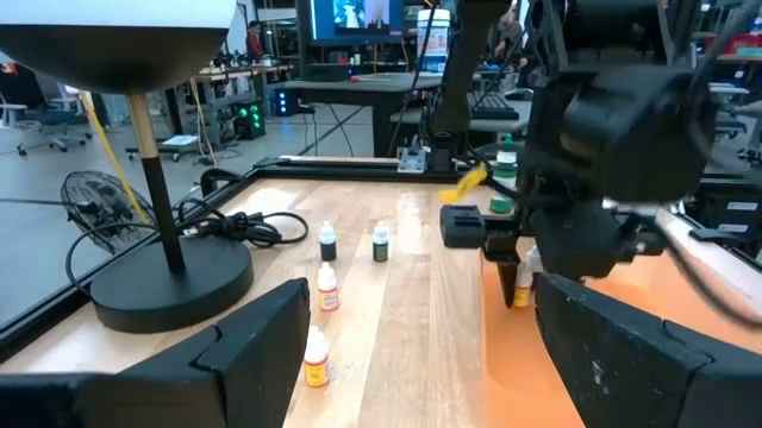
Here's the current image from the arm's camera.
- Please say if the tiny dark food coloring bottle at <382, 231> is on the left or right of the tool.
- Left.
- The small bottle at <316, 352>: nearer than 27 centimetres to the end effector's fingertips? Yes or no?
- Yes.
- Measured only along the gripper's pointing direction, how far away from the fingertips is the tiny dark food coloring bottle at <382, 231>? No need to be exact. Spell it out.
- Thirty-five centimetres.
